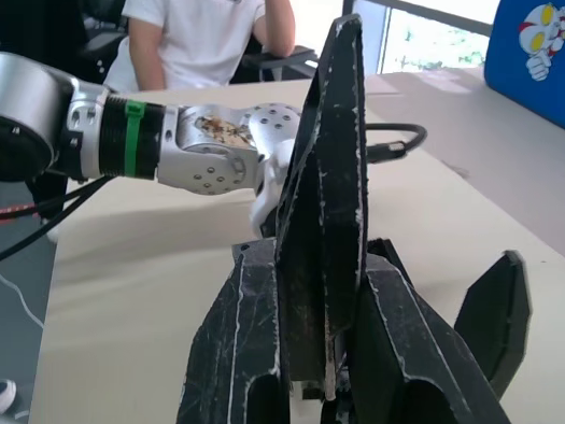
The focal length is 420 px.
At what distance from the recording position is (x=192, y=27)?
3.939ft

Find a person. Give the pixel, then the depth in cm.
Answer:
(212, 5), 117.3 cm

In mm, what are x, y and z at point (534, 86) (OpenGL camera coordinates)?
(365, 182, -602)

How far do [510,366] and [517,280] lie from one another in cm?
3.1

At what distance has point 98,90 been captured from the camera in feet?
0.919

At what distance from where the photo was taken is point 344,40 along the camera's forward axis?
0.071 meters

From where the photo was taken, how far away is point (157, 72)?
1.246 m

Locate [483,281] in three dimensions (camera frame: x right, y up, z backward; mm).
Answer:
(69, -24, -144)

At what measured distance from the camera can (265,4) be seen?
1.169 m

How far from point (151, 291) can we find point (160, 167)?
88 mm

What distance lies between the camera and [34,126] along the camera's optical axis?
241 millimetres

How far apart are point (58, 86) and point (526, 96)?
0.622 metres

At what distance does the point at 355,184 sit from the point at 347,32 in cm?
2.7

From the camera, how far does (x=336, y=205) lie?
0.222 feet

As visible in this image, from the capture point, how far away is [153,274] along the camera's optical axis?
0.314m

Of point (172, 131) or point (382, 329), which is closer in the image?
point (382, 329)

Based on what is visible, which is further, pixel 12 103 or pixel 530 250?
pixel 530 250
